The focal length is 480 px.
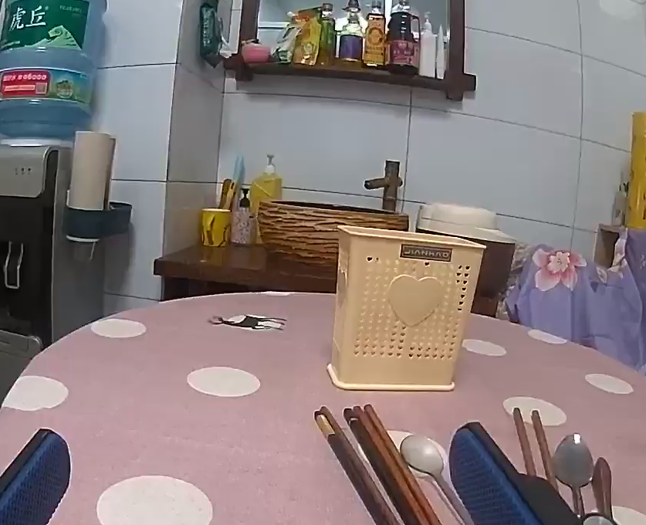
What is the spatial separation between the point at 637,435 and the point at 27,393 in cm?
59.4

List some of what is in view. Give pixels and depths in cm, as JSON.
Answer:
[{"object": "bench", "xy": [180, 394], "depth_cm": 40.2}]

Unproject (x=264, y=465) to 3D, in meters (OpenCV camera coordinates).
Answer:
(-0.039, 0.142, 0.311)

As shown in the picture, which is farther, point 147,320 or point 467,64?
point 467,64

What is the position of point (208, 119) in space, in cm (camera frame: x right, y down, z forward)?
(-32.9, -43.0, 133.7)

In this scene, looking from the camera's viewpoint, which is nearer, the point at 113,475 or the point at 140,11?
the point at 113,475

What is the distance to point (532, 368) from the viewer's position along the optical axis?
0.573 metres

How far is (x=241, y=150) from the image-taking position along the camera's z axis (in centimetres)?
146.8

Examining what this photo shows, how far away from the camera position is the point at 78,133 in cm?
86.2

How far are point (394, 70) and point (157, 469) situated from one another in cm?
127.7

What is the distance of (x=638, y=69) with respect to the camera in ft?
4.318

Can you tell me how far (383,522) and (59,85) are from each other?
1.030 meters

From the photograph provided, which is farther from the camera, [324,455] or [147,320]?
[147,320]

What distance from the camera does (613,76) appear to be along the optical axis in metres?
1.331

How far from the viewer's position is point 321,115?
1.436 metres

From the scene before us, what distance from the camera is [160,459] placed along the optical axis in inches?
11.66

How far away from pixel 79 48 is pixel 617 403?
118.8 centimetres

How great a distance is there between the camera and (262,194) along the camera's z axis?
1.408 m
